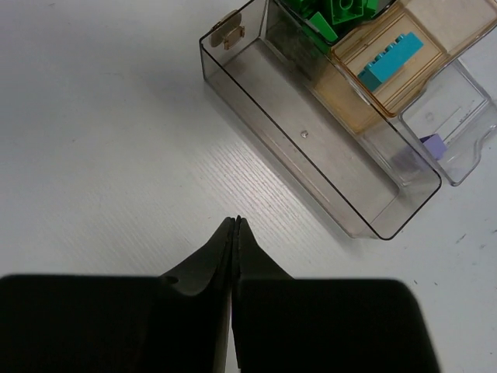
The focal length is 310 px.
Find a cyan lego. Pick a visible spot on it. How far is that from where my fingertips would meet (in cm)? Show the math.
Where the fingertips would meet: at (235, 224), depth ≈ 14.9 cm
Cyan lego: at (401, 50), depth ≈ 29.7 cm
Forward = object depth − fingertip depth = 29.7 − 14.9 = 14.8 cm
Right of the fingertips ≈ 15.7 cm
Down from the fingertips ≈ -15.5 cm
Straight-line distance = √(forward² + right² + down²) = √(14.8² + 15.7² + (-15.5)²) = 26.6 cm
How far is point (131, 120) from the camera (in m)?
0.298
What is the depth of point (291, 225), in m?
0.300
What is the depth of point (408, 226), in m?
0.311
